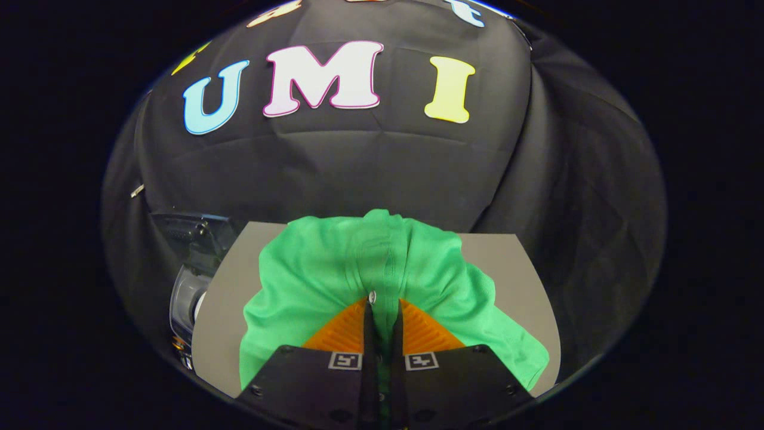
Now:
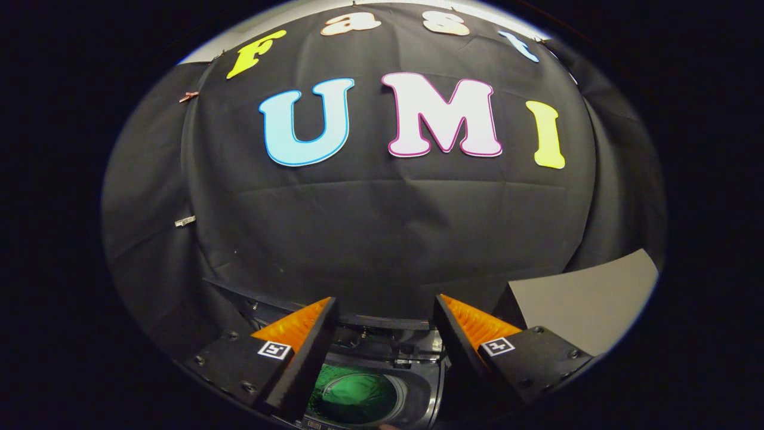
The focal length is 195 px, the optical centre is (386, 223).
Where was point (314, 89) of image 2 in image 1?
[219, 74]
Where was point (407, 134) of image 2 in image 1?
[279, 97]
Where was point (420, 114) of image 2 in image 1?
[292, 80]
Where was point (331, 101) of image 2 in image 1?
[229, 81]
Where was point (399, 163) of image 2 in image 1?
[273, 122]
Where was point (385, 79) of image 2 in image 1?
[271, 55]
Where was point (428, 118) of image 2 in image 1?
[299, 81]
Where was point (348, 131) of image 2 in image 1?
[237, 101]
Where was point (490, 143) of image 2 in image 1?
[366, 96]
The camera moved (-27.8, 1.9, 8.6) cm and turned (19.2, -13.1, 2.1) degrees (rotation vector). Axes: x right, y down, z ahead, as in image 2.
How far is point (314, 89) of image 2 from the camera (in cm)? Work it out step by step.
Same point in image 1: (219, 74)
Lens distortion: too large to triangulate
Depth by eye ≈ 43.7 cm
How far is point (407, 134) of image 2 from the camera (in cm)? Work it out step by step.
Same point in image 1: (279, 97)
Lens distortion: too large to triangulate
Depth by eye ≈ 49.6 cm
